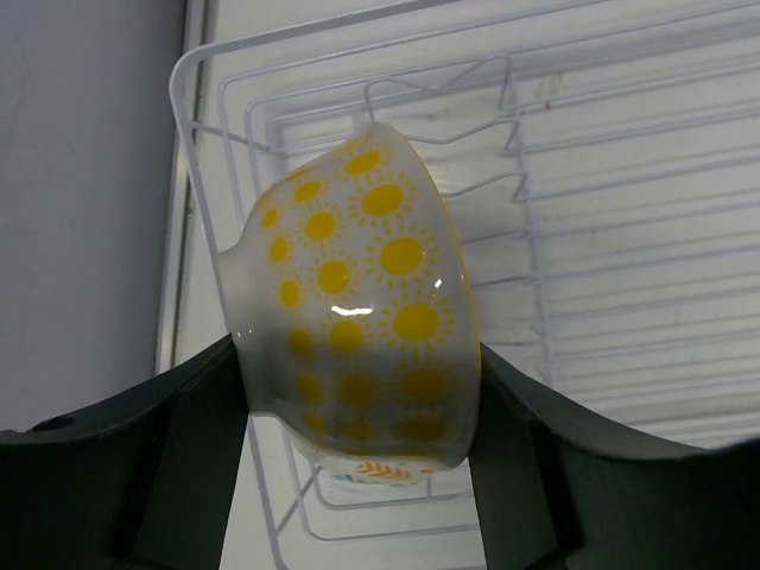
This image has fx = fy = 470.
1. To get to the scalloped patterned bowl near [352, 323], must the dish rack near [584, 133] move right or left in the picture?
Left.
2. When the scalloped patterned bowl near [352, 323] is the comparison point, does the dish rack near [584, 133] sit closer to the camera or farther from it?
Farther.
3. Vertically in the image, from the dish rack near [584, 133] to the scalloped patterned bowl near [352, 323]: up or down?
Down.
